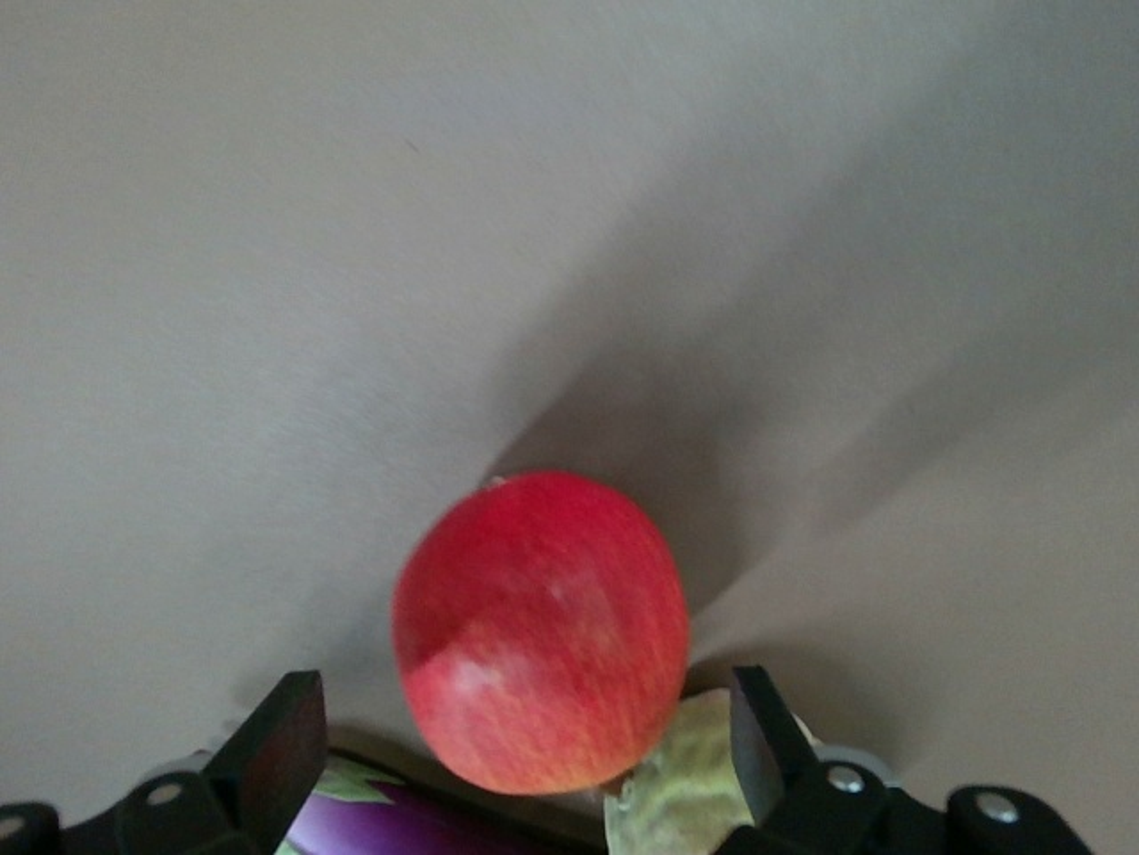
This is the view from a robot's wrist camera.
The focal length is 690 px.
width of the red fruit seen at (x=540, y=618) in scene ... 6.8 cm.
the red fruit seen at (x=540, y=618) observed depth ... 14.4 cm.
